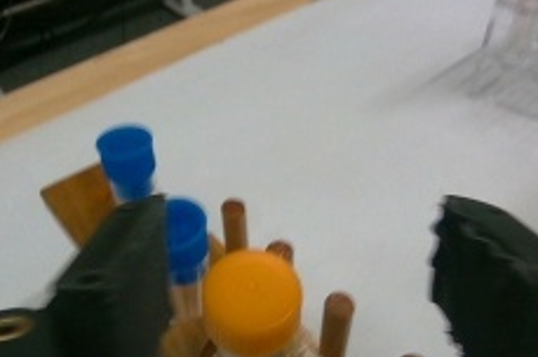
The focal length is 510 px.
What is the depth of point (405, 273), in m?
0.259
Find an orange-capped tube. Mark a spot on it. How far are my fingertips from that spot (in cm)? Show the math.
Where the fingertips would meet: pixel (299, 250), depth ≈ 11.4 cm
Orange-capped tube: pixel (250, 297), depth ≈ 10.3 cm
Forward = object depth − fingertip depth = 10.3 − 11.4 = -1.1 cm
Right of the fingertips ≈ -1.1 cm
Down from the fingertips ≈ 0.9 cm
Total distance = √(forward² + right² + down²) = √((-1.1)² + (-1.1)² + 0.9²) = 1.8 cm
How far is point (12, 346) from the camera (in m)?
0.065
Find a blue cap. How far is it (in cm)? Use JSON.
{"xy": [184, 212], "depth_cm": 11.7}
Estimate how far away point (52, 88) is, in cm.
44.5
